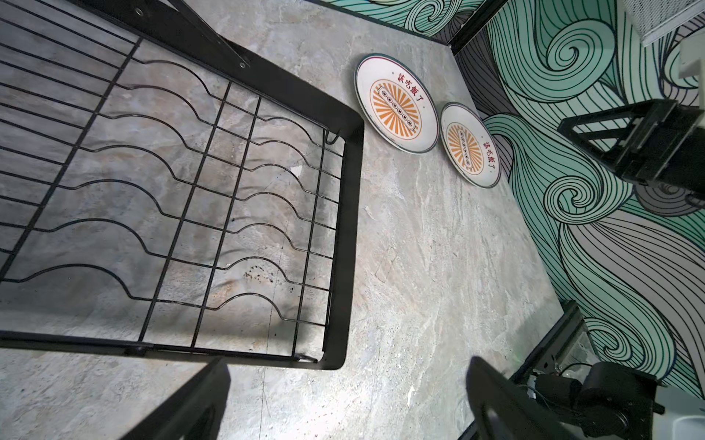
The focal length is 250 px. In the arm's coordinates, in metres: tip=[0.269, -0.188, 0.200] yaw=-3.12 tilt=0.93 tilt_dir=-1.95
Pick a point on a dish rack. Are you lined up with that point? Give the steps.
Dish rack: pixel (182, 161)
Where the gripper would land if lowered vertically: (256, 343)
Offset right in the picture ≈ -0.096 m
Offset up in the picture ≈ 0.165 m
Picture right, in the arm's axes = (cos(yaw), sin(yaw)) = (cos(-3.12), sin(-3.12)) = (-1.000, -0.022)
Picture up, in the arm's axes = (-sin(yaw), cos(yaw)) = (0.022, -1.000)
Move = offset right × picture right + offset up × picture up = -0.096 × (-1.000, -0.022) + 0.165 × (0.022, -1.000) = (0.100, -0.163) m
Target = tip + move = (0.269, -0.188) + (0.100, -0.163) = (0.369, -0.351) m
Length of the move = √(0.100² + (-0.163)²) = 0.191 m
Lined up (within 0.02 m)? 0.191 ≥ 0.02, so no
